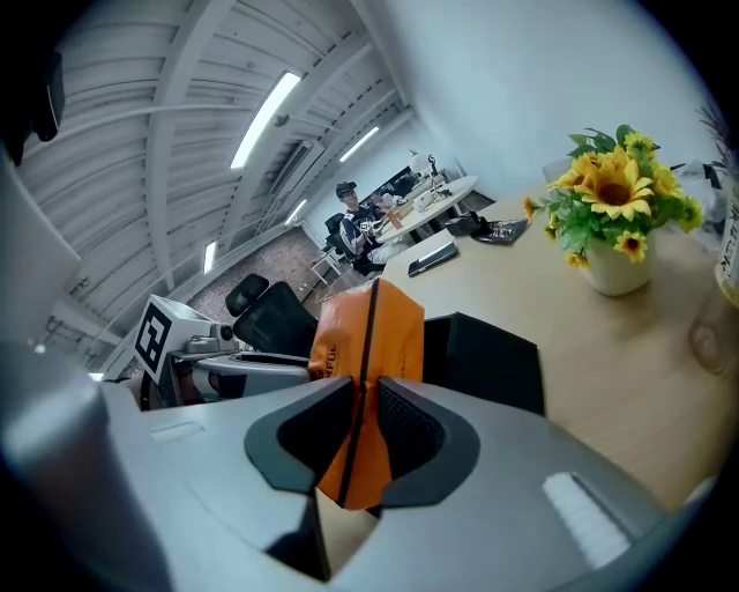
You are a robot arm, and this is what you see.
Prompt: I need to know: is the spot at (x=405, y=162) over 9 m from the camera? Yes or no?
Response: No

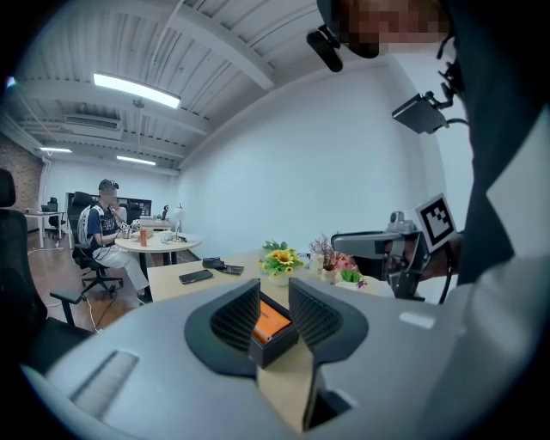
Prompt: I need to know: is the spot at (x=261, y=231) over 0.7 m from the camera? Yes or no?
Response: Yes

